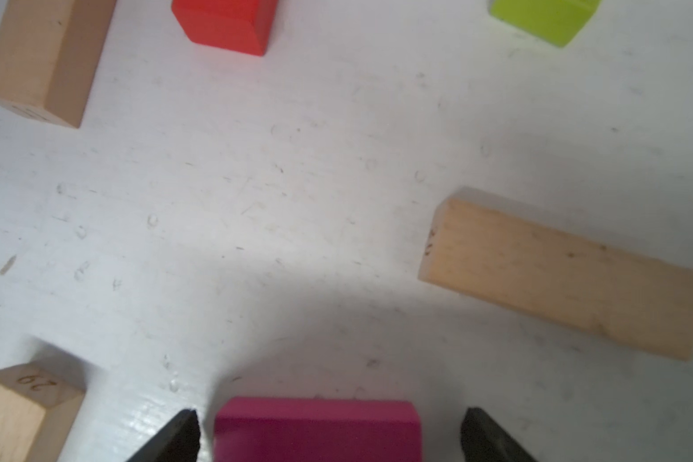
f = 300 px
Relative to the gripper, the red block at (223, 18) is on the left.
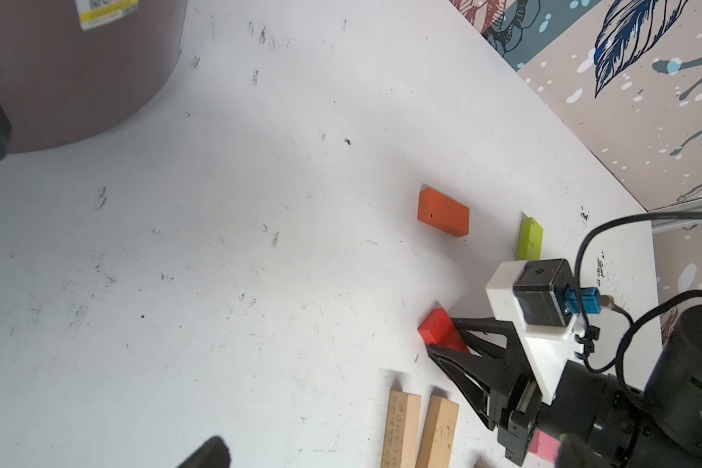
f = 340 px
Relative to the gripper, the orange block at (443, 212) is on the right.
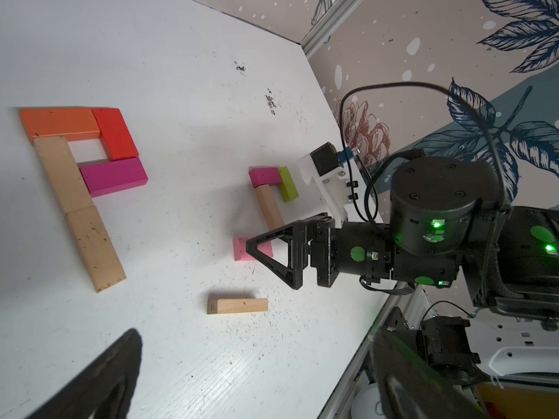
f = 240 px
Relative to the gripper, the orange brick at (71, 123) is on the left.
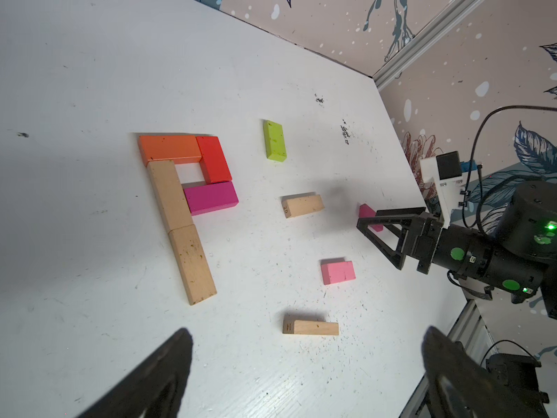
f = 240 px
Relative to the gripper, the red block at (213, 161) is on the left.
